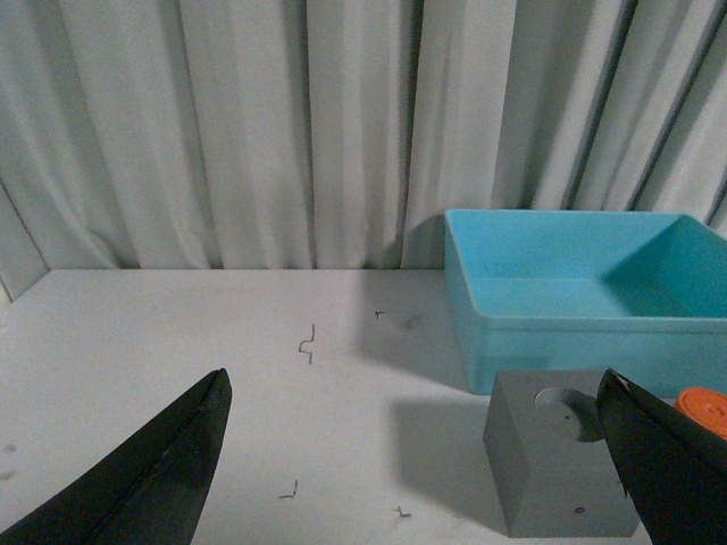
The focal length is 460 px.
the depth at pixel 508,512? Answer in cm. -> 33.3
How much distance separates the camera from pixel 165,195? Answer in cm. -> 57.3
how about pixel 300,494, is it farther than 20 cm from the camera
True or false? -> true
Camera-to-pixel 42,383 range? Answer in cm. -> 46.4
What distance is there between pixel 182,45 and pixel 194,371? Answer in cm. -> 35.7
